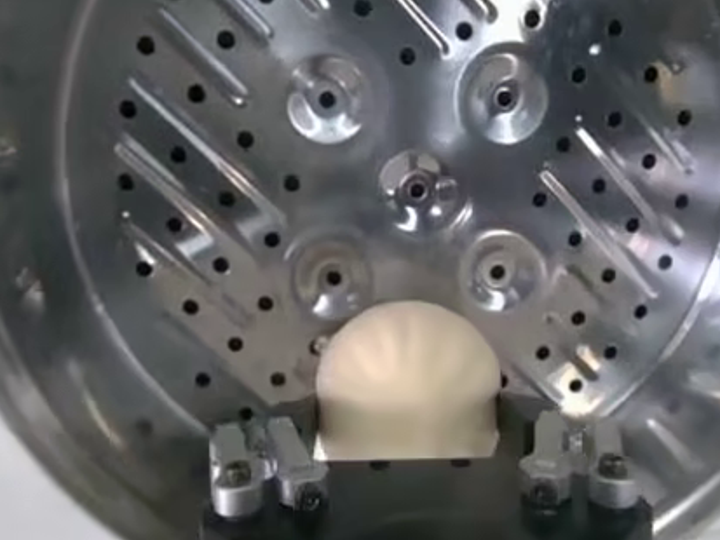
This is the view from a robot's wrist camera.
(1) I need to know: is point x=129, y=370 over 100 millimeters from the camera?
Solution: yes
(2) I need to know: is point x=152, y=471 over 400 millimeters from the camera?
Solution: no
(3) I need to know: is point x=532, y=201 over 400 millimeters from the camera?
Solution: no
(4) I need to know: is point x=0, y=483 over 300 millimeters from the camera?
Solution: yes
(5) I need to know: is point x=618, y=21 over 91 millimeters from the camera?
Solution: yes
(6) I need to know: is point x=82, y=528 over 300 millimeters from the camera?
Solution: yes
